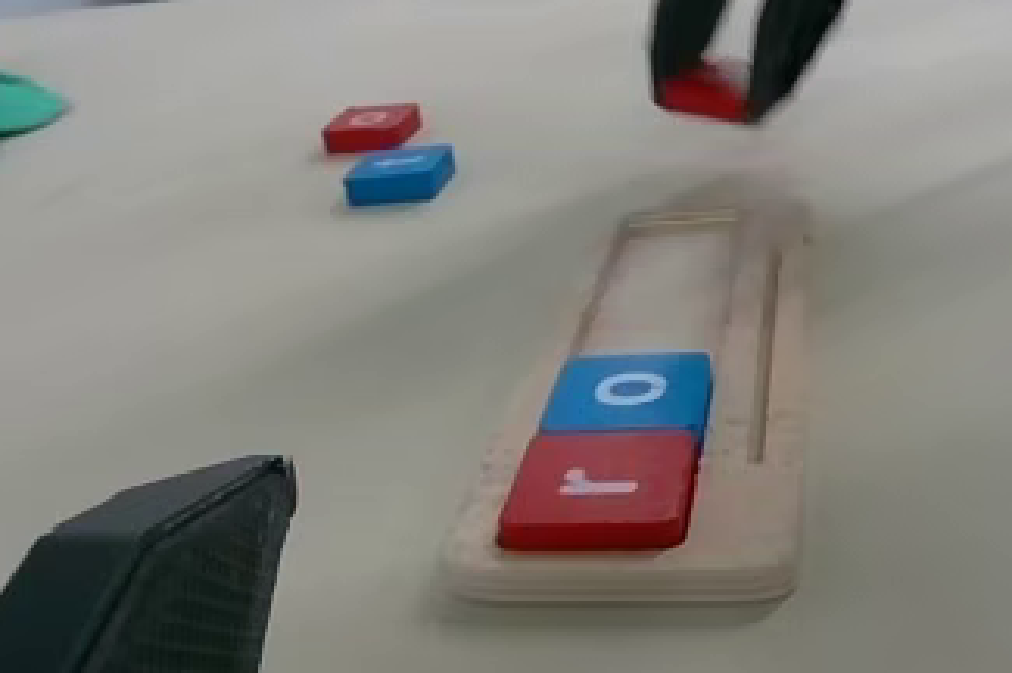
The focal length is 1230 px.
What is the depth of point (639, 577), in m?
0.193
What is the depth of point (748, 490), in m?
0.207
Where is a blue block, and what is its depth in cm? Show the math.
Location: (605, 394)
Endpoints: (556, 389), (709, 395)
Size in the image = √((709 − 556)² + (395 − 389)²) = 153 px
True size ≈ 3.0 cm
Depth = focal length × true size / size in the image = 1230 × 3.0 / 153 = 24.1 cm
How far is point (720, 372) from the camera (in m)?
0.243
